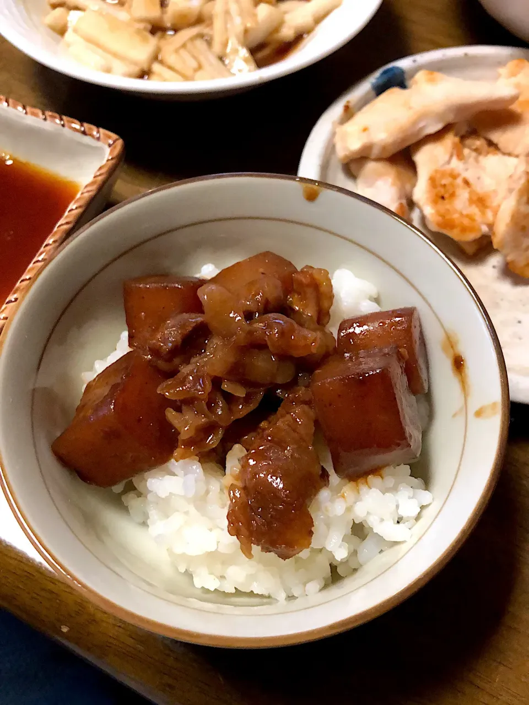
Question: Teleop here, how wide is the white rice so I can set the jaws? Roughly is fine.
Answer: 0.08 meters

